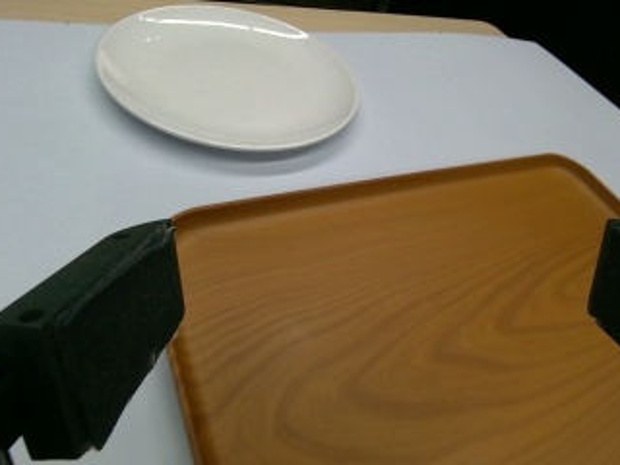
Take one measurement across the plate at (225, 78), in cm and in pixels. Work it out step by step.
Actual size ≈ 19.6 cm
Edges: (96, 59), (357, 97)
Apparent size = √((357 − 96)² + (97 − 59)²) = 264 px
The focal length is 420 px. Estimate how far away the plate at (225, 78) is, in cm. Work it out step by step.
Depth = focal length × actual size ÷ apparent size = 420 × 19.6 ÷ 264 = 31.2 cm
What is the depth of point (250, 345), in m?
0.21
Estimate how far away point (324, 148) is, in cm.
32.7
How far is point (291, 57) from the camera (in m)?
0.39
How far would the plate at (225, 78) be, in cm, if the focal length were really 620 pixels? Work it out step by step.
Depth = focal length × actual size ÷ apparent size = 620 × 19.6 ÷ 264 = 46.0 cm
